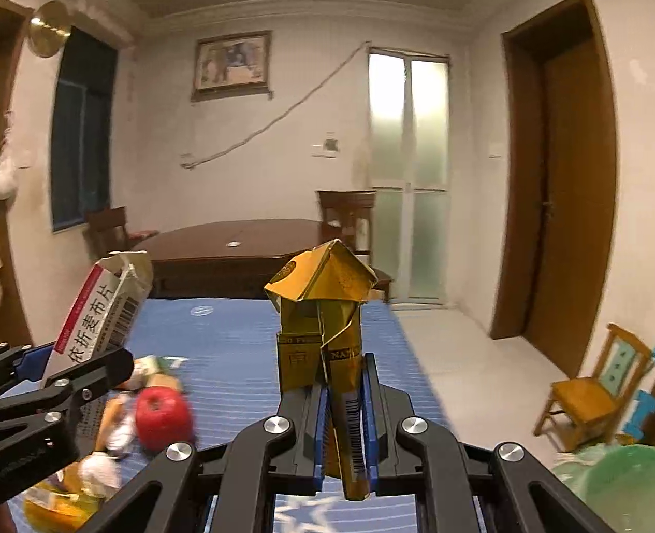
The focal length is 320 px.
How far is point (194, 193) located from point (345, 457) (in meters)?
2.341

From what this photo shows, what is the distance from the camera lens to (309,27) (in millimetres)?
1876

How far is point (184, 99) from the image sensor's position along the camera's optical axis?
1934 millimetres

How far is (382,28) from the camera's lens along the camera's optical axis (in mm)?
1926

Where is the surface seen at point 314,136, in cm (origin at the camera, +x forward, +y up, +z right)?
(212.1, 91.7, -10.4)

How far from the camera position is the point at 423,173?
2.330 meters

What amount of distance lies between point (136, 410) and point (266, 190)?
2.042 metres

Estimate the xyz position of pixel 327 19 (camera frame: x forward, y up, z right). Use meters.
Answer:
(1.868, 1.863, -0.036)

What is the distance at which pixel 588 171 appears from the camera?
126.1 centimetres

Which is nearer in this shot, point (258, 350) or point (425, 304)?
point (258, 350)

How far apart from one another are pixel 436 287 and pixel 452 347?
72.6 centimetres

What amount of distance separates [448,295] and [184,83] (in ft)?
8.840

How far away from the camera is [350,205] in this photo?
85.95 inches

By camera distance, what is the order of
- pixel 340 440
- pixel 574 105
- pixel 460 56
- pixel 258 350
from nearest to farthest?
pixel 340 440 → pixel 258 350 → pixel 574 105 → pixel 460 56

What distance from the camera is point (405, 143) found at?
88.57 inches

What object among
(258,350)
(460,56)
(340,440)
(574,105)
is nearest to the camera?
(340,440)

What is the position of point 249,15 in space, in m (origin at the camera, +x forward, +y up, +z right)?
(1.788, 1.881, -0.616)

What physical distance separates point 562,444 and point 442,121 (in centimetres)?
233.2

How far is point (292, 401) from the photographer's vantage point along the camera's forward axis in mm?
86

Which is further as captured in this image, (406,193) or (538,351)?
(406,193)

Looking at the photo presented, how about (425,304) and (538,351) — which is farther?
(425,304)

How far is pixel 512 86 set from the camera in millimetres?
1546

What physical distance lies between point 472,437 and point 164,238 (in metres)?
1.846
